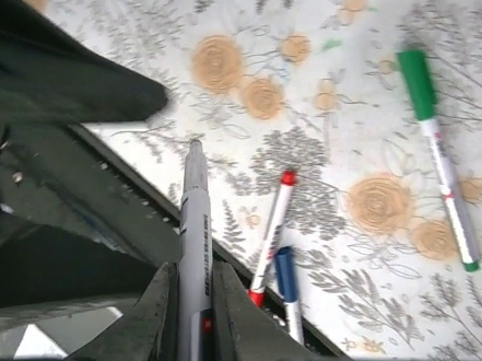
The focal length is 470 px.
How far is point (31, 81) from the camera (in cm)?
11.5
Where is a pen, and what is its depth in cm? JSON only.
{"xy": [285, 277], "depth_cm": 35.4}
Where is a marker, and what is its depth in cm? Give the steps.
Location: (411, 58)
Opposite edges: (409, 49), (470, 271)
Size in the image = sqrt((470 - 409)^2 + (271 - 49)^2) = 230 px
Physical size ≈ 14.0 cm
Depth = focal length * physical size / size in the image = 470 * 14.0 / 230 = 28.6 cm
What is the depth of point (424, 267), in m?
0.31
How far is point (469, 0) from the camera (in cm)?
25.2
